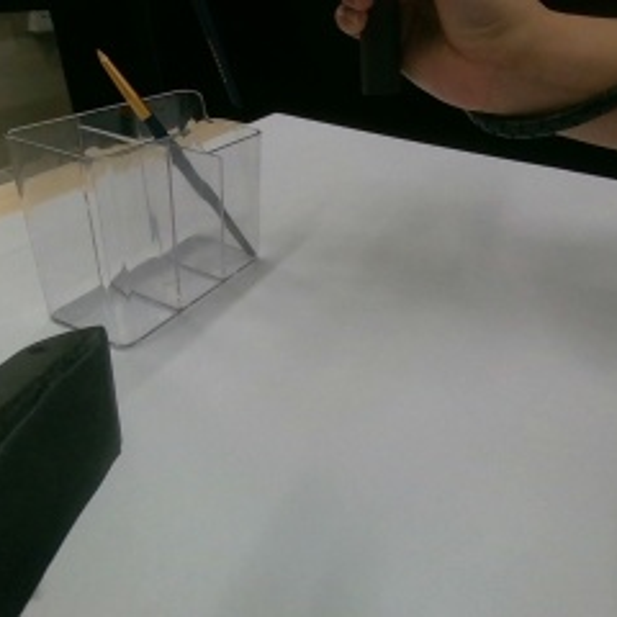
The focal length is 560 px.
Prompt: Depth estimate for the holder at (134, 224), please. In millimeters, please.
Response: 264 millimeters

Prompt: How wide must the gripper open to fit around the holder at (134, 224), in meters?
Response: 0.130 meters

